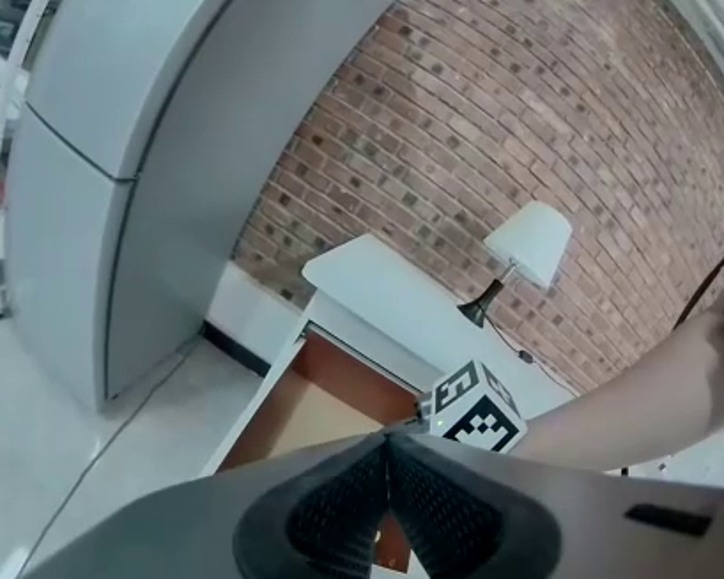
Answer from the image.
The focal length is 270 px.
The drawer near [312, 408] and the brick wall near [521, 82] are 113.1 cm apart.
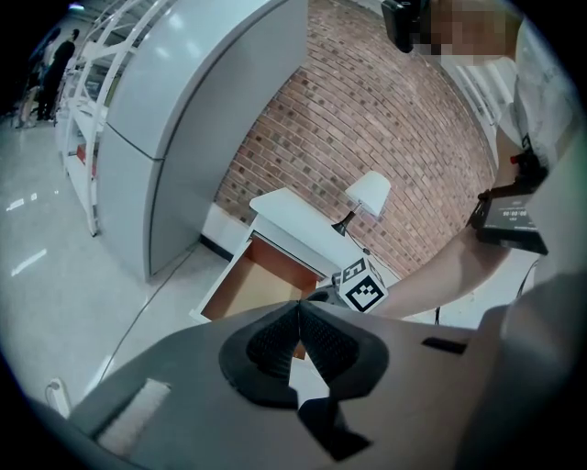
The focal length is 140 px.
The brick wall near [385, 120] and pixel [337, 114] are 33.0 cm apart.
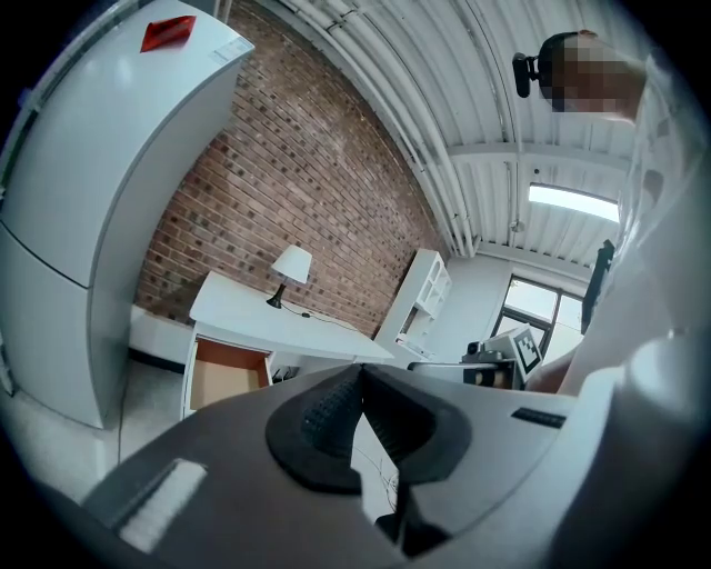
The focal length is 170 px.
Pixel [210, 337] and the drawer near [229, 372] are 18.9 cm apart.
